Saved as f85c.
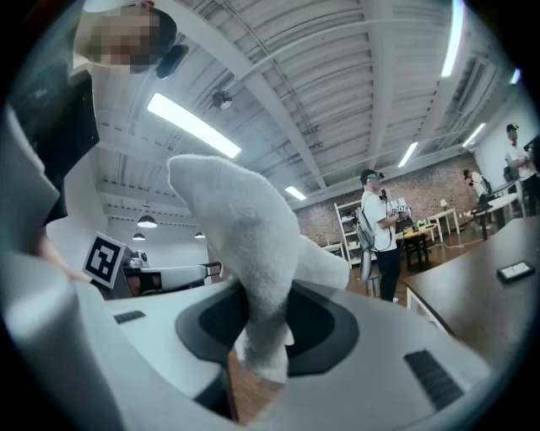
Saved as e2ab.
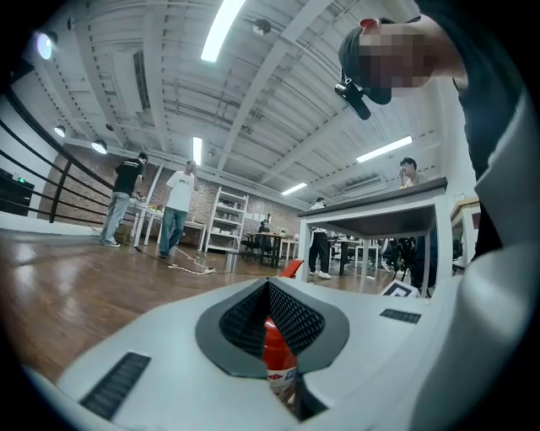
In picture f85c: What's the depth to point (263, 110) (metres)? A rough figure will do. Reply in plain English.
Estimated at 1.6 m.

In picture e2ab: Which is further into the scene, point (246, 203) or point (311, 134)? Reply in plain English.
It's point (246, 203).

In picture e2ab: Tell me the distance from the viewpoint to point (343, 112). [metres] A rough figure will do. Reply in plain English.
The depth is 1.8 m.

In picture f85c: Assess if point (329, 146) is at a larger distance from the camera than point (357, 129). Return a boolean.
true

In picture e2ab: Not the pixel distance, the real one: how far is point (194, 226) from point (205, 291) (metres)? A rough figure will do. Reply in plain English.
Roughly 2.9 m in a straight line.

